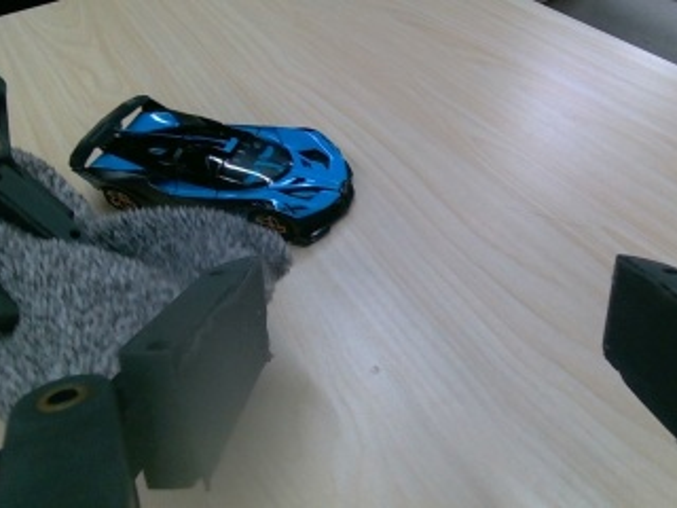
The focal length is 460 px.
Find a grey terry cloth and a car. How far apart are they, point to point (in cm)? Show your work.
Grey terry cloth: pixel (94, 286), depth ≈ 13.7 cm
Car: pixel (159, 155), depth ≈ 25.0 cm
Difference across the image ≈ 7.4 cm
Depth difference = 25.0 - 13.7 = 11.3 cm
Straight-line distance = √(difference across the image² + depth difference²) = √(7.4² + 11.3²) = 13.5 cm
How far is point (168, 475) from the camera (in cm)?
6.2
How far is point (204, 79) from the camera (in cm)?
35.2
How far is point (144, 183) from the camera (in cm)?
24.4
